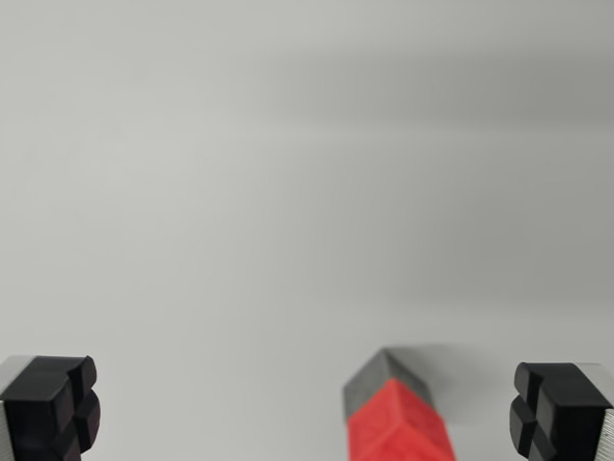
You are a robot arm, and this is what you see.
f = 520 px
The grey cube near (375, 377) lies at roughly 425 mm from the camera.
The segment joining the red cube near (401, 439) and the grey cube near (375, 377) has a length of 74 mm.
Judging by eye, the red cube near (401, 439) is 355 mm from the camera.
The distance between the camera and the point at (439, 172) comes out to 413 mm.
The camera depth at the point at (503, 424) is 467 mm.
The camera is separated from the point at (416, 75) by 395 mm.
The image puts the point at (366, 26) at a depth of 388 mm.
